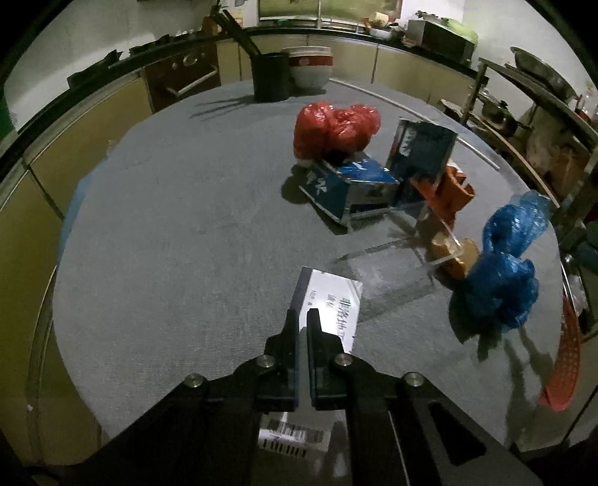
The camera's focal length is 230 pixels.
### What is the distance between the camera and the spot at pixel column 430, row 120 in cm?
about 38.6 cm

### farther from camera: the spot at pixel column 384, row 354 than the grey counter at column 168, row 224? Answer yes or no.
no

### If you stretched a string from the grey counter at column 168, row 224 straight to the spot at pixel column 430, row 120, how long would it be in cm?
about 53.7 cm

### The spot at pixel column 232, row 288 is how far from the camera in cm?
about 16.3 cm

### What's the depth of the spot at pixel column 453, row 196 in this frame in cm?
about 15.9 cm

